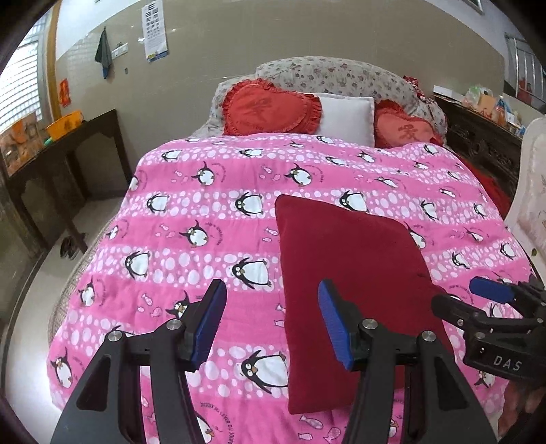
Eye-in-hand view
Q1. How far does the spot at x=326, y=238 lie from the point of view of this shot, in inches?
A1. 9.6

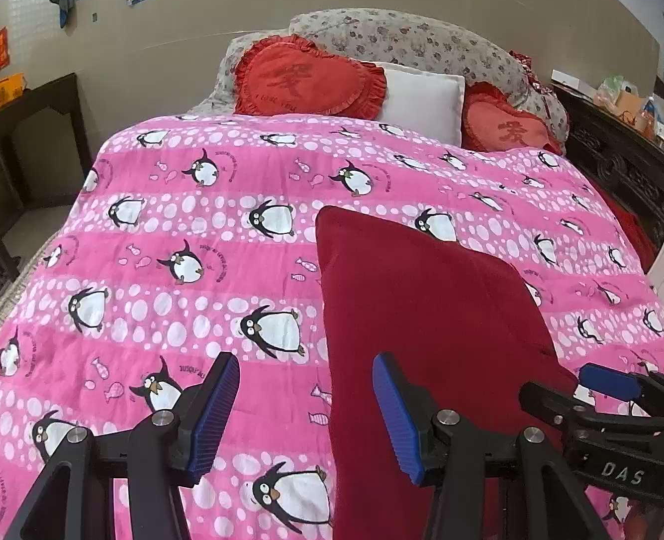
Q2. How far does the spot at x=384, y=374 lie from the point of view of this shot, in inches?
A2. 4.1

